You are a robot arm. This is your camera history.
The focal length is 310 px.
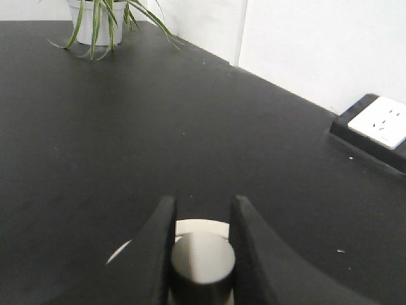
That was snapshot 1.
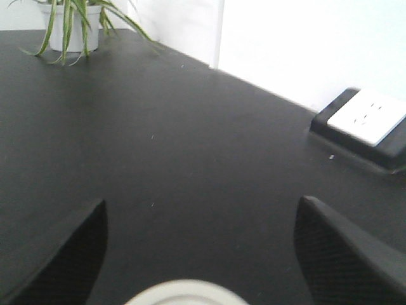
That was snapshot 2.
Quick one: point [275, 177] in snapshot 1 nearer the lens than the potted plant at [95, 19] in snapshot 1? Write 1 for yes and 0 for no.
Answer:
1
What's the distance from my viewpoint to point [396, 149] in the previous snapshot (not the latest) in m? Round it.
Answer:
~0.50 m
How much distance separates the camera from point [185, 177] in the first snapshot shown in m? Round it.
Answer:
~0.42 m
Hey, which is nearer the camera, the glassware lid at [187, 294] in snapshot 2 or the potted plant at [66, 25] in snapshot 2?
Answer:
the glassware lid
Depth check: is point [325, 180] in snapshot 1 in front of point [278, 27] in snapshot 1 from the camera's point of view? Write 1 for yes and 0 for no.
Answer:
1
